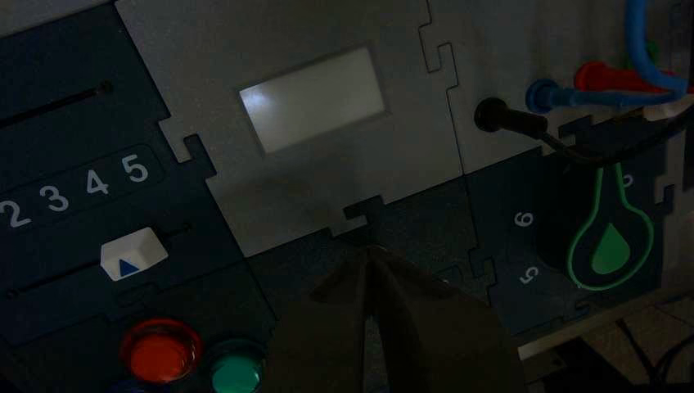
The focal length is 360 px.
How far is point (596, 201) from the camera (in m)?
0.139
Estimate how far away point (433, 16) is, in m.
0.123
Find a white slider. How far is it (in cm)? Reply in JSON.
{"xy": [132, 253], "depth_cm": 12.0}
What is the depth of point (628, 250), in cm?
15.0
